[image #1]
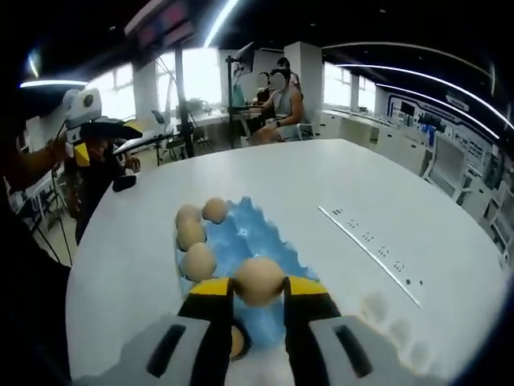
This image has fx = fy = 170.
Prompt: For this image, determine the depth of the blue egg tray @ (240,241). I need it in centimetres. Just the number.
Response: 22.4

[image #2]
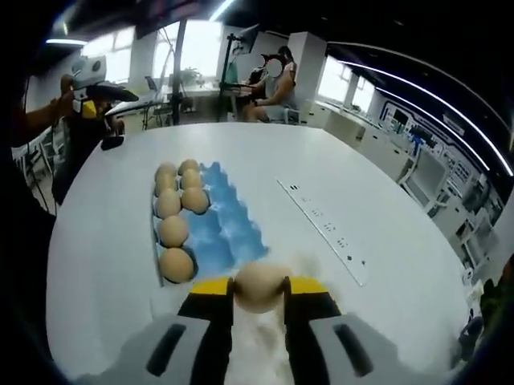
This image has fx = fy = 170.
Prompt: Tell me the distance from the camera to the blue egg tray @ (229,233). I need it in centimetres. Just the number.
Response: 22.6

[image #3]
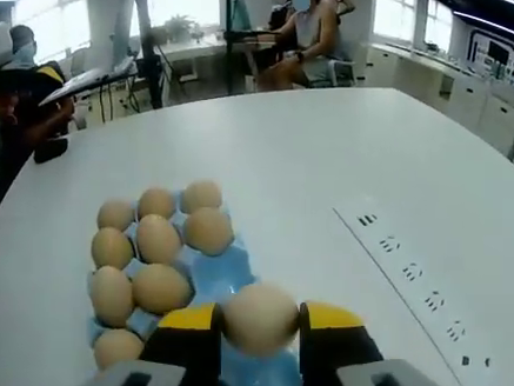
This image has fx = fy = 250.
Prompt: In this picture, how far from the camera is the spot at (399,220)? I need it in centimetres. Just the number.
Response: 27.2

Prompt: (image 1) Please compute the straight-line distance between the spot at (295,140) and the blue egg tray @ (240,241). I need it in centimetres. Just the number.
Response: 183.9

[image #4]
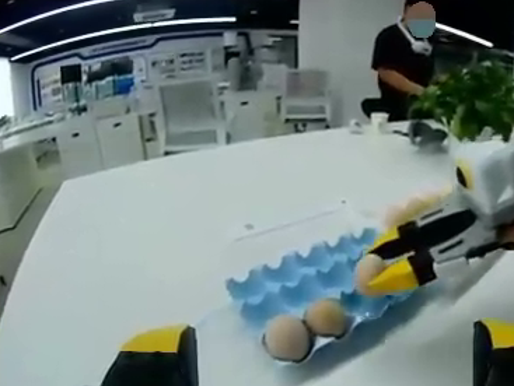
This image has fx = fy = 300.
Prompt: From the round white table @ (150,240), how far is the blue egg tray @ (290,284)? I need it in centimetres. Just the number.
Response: 30.3

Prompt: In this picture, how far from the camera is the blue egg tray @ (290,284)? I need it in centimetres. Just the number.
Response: 34.0

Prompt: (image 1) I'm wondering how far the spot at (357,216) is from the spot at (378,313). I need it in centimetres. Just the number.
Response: 22.0

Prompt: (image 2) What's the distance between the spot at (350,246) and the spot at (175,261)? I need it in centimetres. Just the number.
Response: 29.7

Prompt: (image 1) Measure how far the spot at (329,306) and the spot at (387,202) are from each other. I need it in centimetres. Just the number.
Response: 41.4

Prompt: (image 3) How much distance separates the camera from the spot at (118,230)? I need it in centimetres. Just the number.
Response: 19.8

